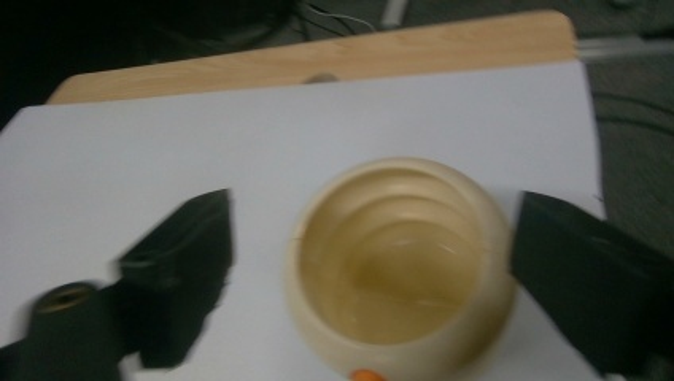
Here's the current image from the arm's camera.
Tell me the distance from the viewpoint to pixel (x=366, y=172). Tell me briefly.
The camera is 0.171 m from pixel (x=366, y=172).

Please estimate how far pixel (x=466, y=119) lies from pixel (x=229, y=27). Tell me briefly.
That's roughly 1.609 m.

Could you estimate how far pixel (x=466, y=119) is from the camera? Tell me briefly.
It's 0.282 m away.

What's the distance from my viewpoint to pixel (x=652, y=308)? Tell me briefly.
About 0.056 m.

Who's farther from the camera here, pixel (x=499, y=326) or pixel (x=466, y=73)? Tell me briefly.
The farther one is pixel (x=466, y=73).

